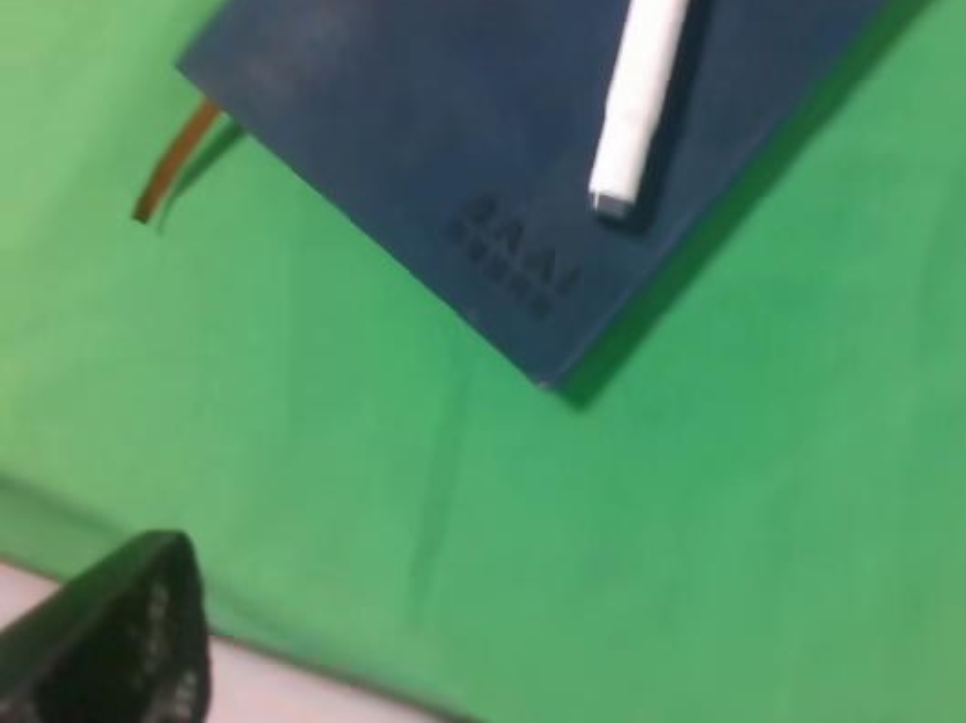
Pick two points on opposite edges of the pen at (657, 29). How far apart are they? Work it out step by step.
True size ≈ 1.7 cm
Endpoints: (624, 22), (680, 35)
Apparent size = sqrt((680 - 624)^2 + (35 - 22)^2) = 57 px
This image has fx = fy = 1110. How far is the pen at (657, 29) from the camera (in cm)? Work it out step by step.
Distance = focal length * true size / apparent size = 1110 * 1.7 / 57 = 33.1 cm
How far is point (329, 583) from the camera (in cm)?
34.4
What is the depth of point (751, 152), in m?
0.335
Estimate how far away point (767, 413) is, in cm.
34.3
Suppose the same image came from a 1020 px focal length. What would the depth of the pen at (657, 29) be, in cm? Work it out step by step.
Distance = focal length * true size / apparent size = 1020 * 1.7 / 57 = 30.4 cm
